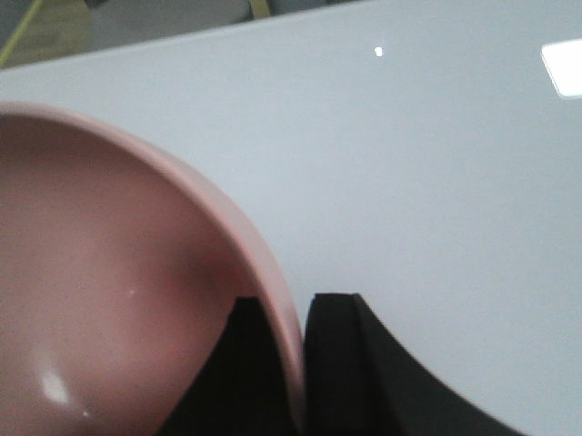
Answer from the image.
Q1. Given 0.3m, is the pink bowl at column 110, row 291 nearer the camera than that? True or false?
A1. True.

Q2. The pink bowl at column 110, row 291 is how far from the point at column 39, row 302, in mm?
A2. 23mm.

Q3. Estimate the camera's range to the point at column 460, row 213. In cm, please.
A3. 36.6cm.

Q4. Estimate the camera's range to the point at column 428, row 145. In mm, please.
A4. 410mm.

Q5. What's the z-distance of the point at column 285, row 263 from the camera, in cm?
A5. 37.5cm.

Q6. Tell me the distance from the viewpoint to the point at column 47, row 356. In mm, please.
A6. 152mm.

